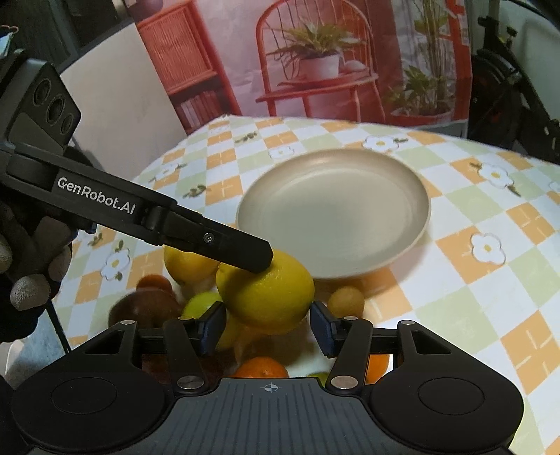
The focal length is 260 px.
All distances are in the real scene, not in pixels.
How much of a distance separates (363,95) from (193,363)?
1.023 m

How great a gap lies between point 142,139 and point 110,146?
19.1 centimetres

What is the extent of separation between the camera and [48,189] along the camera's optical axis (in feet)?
0.233

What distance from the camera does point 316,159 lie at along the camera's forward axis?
0.315 meters

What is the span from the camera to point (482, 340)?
0.442 feet

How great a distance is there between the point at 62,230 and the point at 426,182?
345 millimetres

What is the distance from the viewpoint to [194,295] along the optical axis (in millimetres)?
248

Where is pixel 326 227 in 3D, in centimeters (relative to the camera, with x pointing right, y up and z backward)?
(5.8, 1.7, -25.5)

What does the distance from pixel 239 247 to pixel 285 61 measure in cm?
84.7

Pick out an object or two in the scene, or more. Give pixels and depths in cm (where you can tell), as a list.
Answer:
- small brownish round fruit (345, 301): 17.5 cm
- beige plate (333, 210): 26.8 cm
- orange (261, 368): 15.1 cm
- green fruit (201, 303)
- bench (490, 301)
- dark red-brown fruit (147, 312): 17.9 cm

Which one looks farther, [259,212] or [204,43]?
[204,43]

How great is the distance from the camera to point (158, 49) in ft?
2.009

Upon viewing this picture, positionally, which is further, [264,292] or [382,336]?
[264,292]

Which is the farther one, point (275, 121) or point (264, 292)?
point (275, 121)

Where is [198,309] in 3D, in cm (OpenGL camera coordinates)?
(-5.1, -4.8, -18.3)

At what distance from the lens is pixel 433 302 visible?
17.2 centimetres

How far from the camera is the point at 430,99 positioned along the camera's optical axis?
0.807 meters

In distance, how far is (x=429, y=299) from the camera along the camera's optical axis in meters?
0.175
